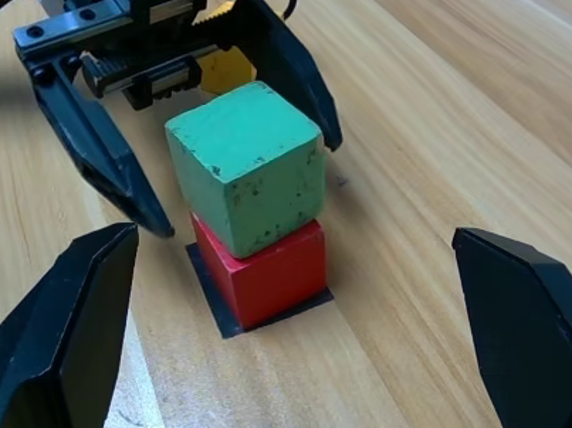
what depth is the point at (418, 58) at
I'd say 34.7 cm.

what's the gap in depth from the point at (490, 291) to the desk located at (541, 33)
Around 24.4 cm deeper.

Give me the range from the camera to the point at (217, 294).
Estimated at 23.9 cm.

Tell me the distance between the camera and the green block located at (243, 165).
About 17.9 cm from the camera.

